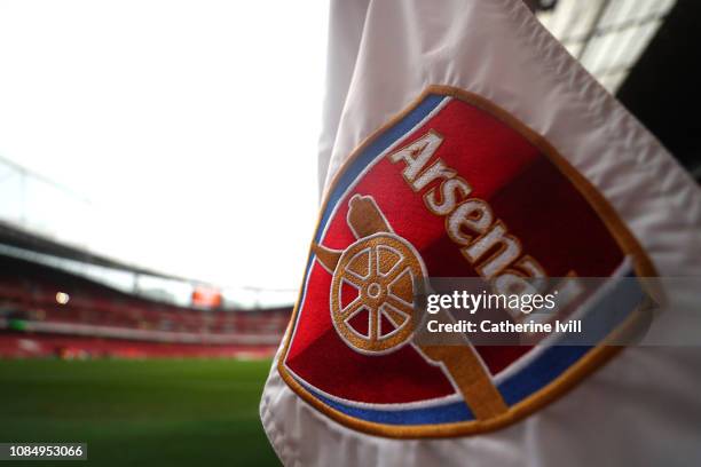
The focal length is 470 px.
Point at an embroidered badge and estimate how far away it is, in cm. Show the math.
Pixel: (443, 230)
Edges: (344, 422), (536, 134)
Span in pixels = √((536 − 344)² + (422 − 134)²) = 346 px
Actual span ≈ 19.0 cm
Distance = focal length × actual span ÷ span in pixels = 470 × 19.0 ÷ 346 = 25.8 cm
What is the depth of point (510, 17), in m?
0.268
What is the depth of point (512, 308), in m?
0.236
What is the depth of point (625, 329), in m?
0.210
